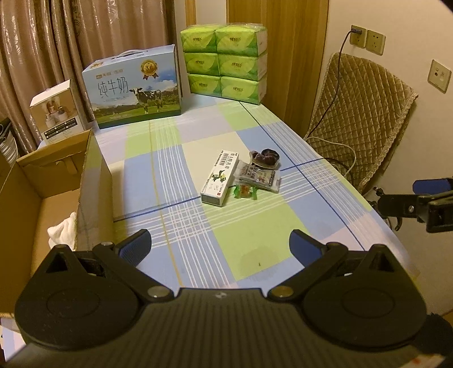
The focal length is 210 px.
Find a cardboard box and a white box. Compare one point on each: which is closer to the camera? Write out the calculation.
Cardboard box: at (132, 86), depth ≈ 51.8 cm
White box: at (214, 189), depth ≈ 37.2 cm
Depths: 37.2 < 51.8
Answer: white box
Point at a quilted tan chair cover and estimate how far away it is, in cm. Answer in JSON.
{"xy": [365, 118], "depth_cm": 66.7}
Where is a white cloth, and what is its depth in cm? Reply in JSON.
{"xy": [63, 233], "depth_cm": 25.2}
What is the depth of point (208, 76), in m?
0.65
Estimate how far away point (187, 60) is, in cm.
63.5
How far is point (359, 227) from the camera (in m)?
0.33
